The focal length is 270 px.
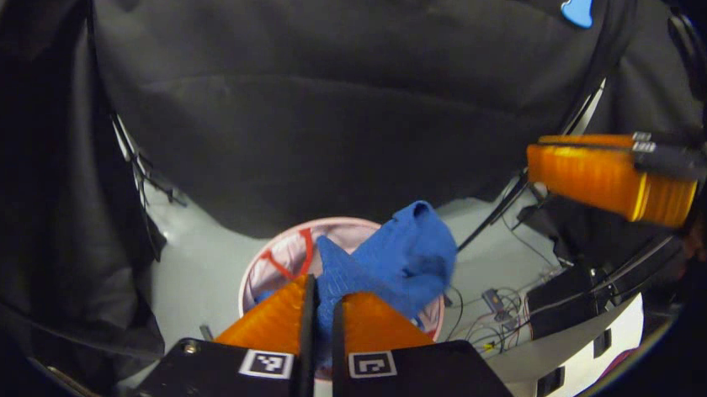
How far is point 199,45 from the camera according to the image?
41.3cm

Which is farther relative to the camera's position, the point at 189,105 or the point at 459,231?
the point at 459,231

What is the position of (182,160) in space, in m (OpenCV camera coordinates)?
(-0.503, -0.115, 0.669)

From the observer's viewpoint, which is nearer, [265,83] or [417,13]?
[417,13]

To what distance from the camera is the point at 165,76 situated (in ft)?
1.48

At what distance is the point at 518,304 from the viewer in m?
0.88

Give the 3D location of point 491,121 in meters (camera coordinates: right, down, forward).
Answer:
(0.371, -0.216, 0.616)

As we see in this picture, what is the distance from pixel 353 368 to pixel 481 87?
692mm

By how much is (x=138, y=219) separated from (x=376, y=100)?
0.85 metres

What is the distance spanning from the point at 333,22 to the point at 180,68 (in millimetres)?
364

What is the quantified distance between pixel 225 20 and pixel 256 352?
1.948 ft

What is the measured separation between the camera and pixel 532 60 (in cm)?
46.9

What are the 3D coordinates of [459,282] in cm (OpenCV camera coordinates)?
(41.4, 37.9, 95.4)

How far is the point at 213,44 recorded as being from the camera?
41.8 cm

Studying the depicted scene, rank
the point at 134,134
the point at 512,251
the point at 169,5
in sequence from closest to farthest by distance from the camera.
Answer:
the point at 169,5
the point at 134,134
the point at 512,251

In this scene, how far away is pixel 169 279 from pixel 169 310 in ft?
0.45

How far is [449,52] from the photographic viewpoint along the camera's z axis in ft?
1.61

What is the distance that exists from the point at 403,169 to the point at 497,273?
69.2 centimetres

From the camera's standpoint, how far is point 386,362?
82mm

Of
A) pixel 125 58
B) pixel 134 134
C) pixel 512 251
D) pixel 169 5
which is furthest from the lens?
pixel 512 251

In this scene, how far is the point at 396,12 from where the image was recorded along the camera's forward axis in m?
0.41

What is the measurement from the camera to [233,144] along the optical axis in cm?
64.3

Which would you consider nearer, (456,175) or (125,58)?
(125,58)
